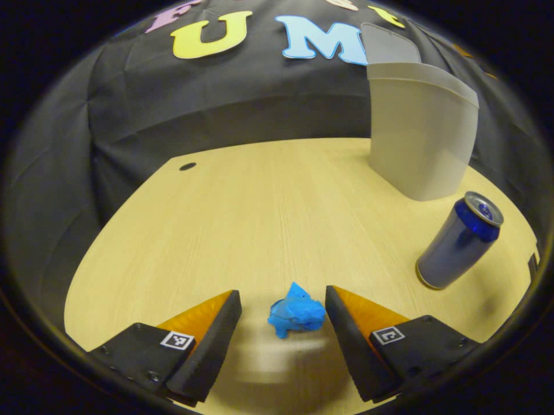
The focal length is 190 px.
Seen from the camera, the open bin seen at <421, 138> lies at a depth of 22 centimeters.
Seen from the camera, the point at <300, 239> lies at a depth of 24 centimeters.
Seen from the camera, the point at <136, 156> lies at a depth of 61 centimeters.
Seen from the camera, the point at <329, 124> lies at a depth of 64 centimeters.
